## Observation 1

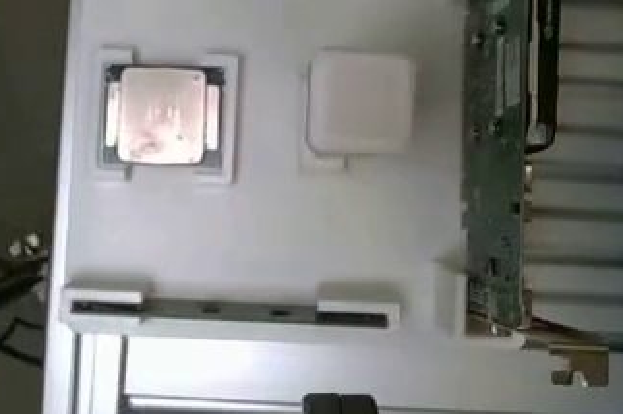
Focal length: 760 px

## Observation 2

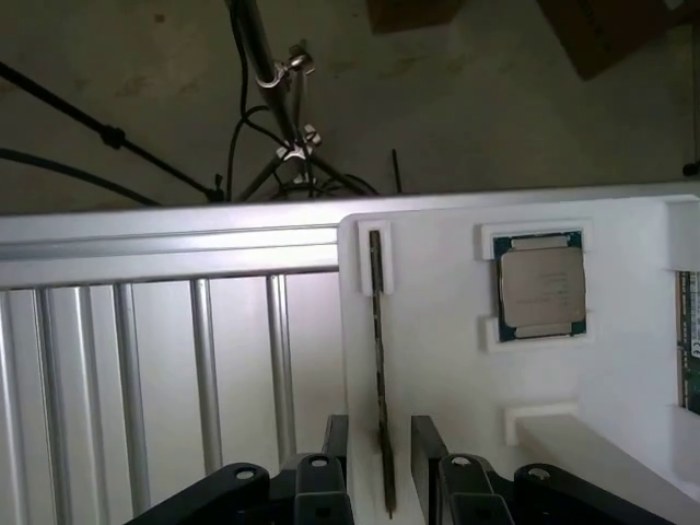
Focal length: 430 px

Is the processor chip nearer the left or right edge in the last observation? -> right
